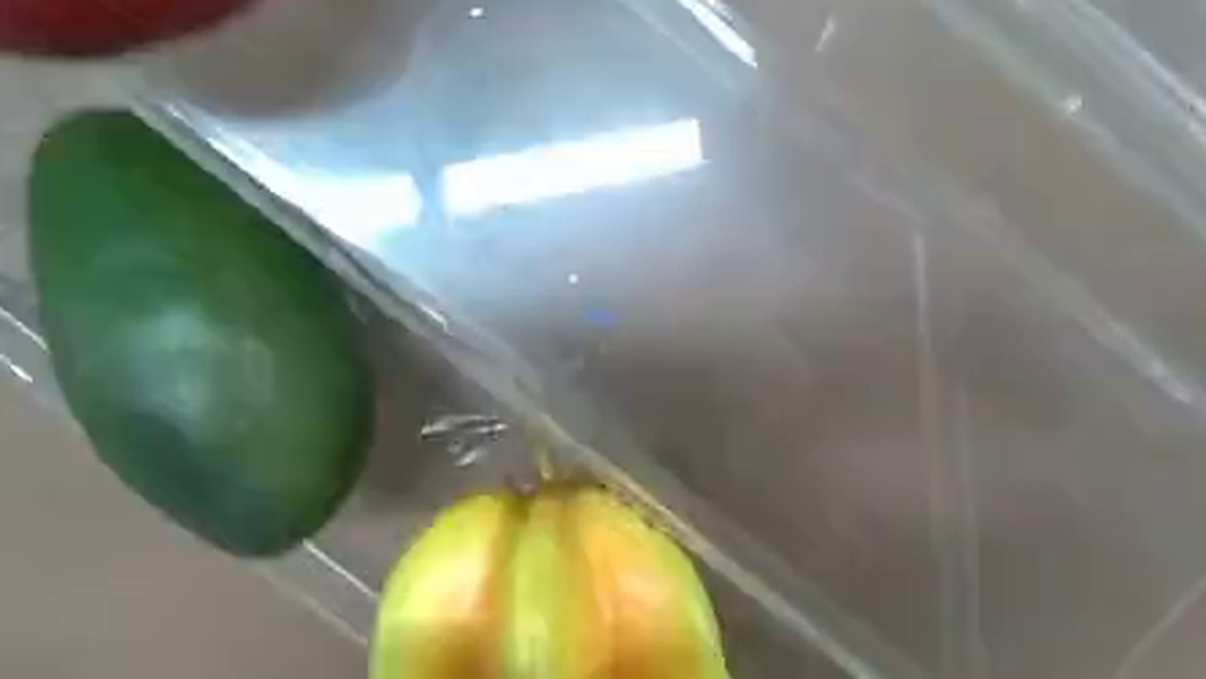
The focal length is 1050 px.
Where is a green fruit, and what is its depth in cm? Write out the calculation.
Pixel: (209, 363)
Edge pixels: (30, 218), (355, 478)
Size in the image = sqrt((355 - 30)^2 + (478 - 218)^2) = 416 px
True size: about 8.0 cm
Distance from the camera = focal length * true size / size in the image = 1050 * 8.0 / 416 = 20.2 cm
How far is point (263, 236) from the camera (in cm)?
20.2
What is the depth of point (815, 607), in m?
0.282
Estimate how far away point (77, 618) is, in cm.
28.5
